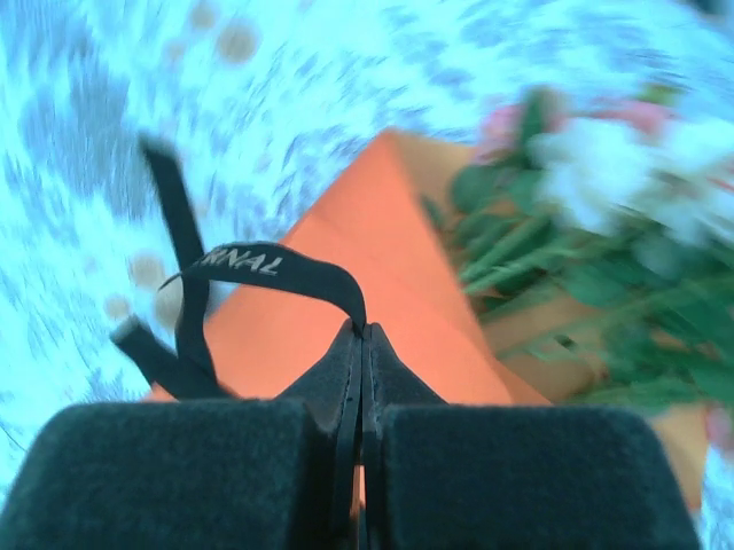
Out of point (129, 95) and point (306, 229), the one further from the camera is point (129, 95).
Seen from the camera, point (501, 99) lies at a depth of 34.6 cm.
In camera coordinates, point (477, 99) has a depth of 34.8 cm.
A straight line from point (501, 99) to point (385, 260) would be 16.5 cm long.
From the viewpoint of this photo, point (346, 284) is 14.4 cm away.
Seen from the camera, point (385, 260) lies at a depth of 29.2 cm.
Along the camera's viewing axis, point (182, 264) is 35.9 cm out.
